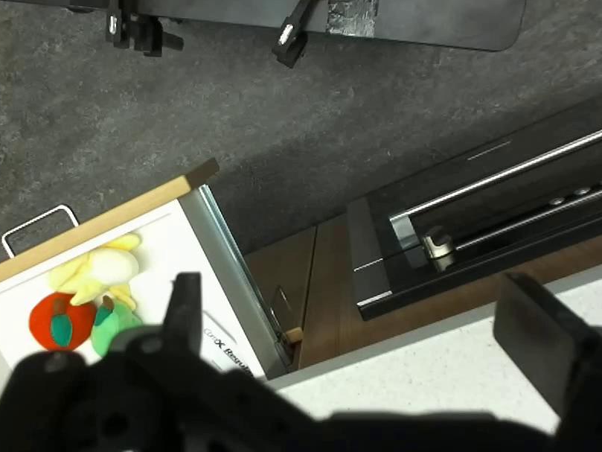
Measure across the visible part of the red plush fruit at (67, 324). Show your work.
Real span ≈ 8.0 cm
Edge pixels: (30, 312), (90, 332)
Apparent span = √((90 − 30)² + (332 − 312)²) = 63 px
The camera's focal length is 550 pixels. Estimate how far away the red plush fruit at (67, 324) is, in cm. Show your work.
Distance from the camera = focal length × real span / apparent span = 550 × 8.0 / 63 = 69.8 cm
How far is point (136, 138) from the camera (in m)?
1.43
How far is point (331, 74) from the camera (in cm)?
128.8
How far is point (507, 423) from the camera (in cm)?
9.5
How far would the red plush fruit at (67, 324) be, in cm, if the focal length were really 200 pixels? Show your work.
Distance from the camera = focal length × real span / apparent span = 200 × 8.0 / 63 = 25.4 cm
